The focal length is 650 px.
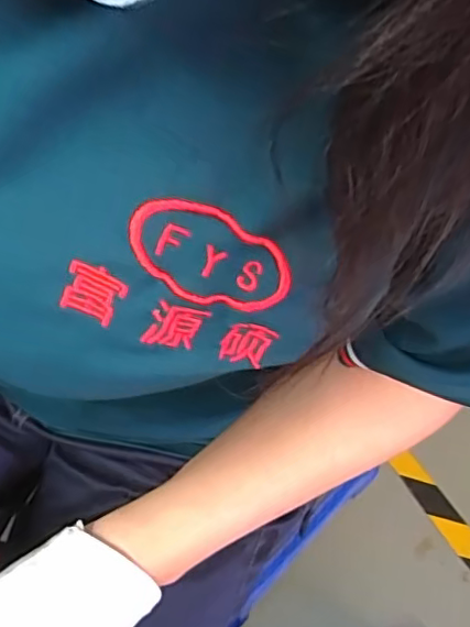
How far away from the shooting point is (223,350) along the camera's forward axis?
8.75 inches

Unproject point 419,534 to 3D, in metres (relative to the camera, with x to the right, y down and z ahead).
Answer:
(0.282, 0.335, 0.936)

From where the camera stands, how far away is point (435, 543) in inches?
36.52

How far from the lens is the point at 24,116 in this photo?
0.180 metres

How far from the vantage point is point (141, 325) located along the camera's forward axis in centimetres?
20.9

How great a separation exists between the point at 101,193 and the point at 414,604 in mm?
883

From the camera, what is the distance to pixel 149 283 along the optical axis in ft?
0.659

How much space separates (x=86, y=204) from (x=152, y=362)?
58 mm

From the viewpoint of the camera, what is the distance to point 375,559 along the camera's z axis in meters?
0.934

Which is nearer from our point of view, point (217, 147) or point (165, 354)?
point (217, 147)

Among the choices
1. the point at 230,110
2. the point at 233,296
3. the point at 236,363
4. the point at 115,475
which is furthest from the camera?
the point at 115,475

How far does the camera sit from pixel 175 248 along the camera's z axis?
19.4 cm

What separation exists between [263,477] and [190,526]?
41 mm

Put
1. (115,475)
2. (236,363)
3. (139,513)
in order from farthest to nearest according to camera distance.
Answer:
(115,475)
(139,513)
(236,363)

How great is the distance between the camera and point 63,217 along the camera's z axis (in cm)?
19.4

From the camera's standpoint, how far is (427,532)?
36.85 inches

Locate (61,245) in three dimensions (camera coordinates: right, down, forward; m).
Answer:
(-0.050, -0.018, 0.198)

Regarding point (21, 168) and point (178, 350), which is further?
point (178, 350)

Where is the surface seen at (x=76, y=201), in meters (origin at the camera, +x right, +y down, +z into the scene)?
(-0.043, -0.029, 0.192)

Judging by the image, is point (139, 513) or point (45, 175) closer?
point (45, 175)

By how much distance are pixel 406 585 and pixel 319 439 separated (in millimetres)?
720

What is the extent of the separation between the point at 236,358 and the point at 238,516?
11.0cm

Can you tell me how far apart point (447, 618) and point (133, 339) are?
0.852m
